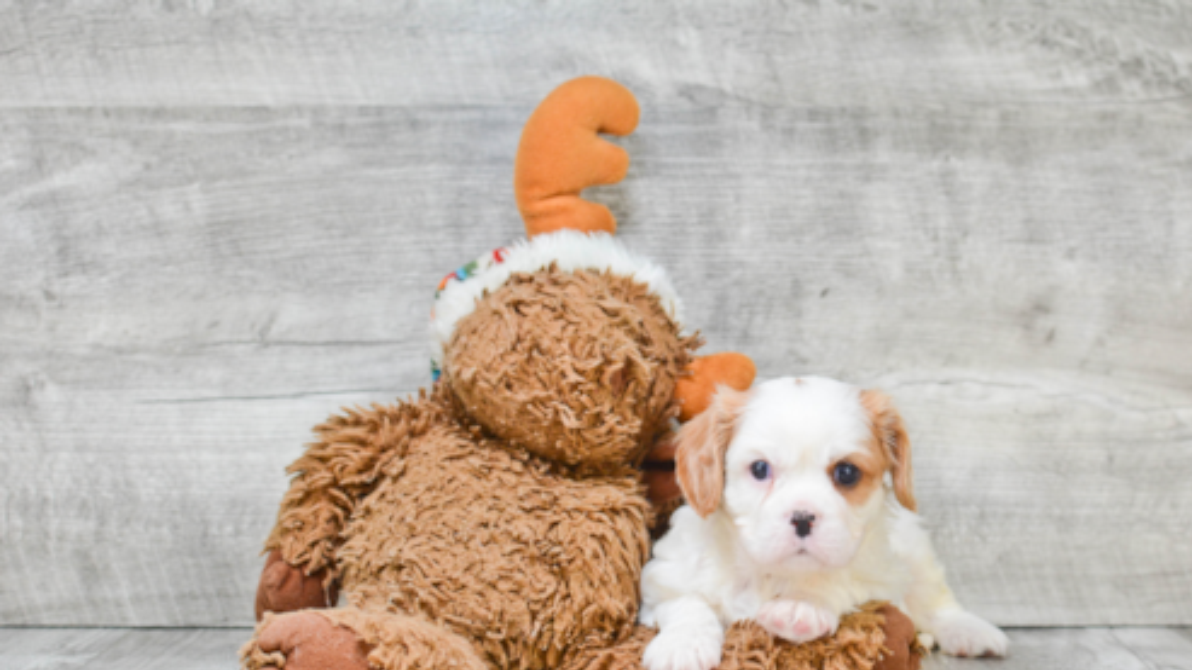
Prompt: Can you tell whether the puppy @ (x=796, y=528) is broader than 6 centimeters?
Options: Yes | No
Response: Yes

